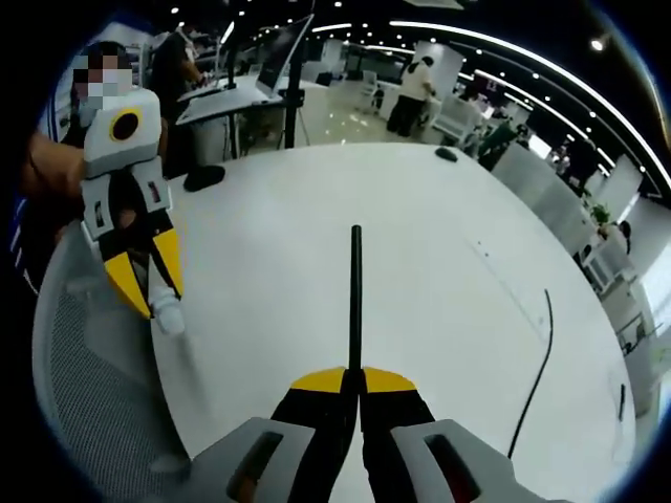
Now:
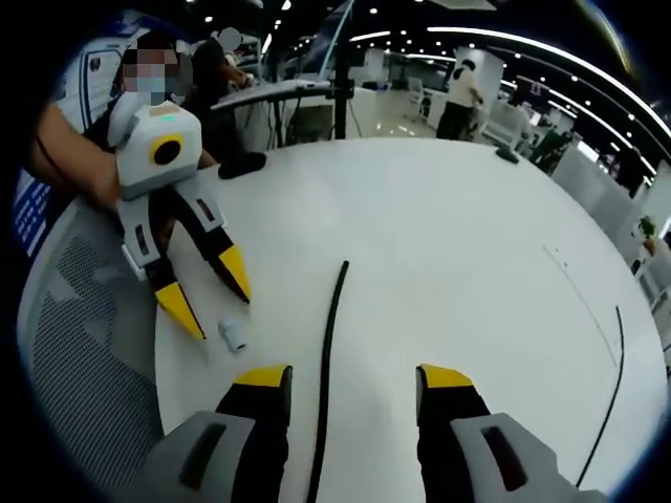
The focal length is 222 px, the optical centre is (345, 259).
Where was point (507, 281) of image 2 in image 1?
[427, 271]
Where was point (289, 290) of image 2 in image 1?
[254, 287]
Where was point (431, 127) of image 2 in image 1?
[382, 118]
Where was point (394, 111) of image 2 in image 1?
[347, 103]
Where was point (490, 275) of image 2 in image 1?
[411, 267]
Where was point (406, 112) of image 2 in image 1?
[358, 105]
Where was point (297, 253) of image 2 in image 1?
[257, 257]
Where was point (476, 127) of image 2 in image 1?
[427, 119]
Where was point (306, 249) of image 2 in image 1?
[264, 254]
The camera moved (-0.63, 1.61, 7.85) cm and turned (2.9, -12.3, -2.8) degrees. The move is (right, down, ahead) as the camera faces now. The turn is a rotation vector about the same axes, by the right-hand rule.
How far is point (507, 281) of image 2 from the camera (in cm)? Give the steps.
Match in image 1: (427, 271)
Lens distortion: too large to triangulate
Depth by eye: about 22.9 cm
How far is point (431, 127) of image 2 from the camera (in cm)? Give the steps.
Match in image 1: (382, 118)
Lens distortion: too large to triangulate
Depth by eye: about 327.9 cm
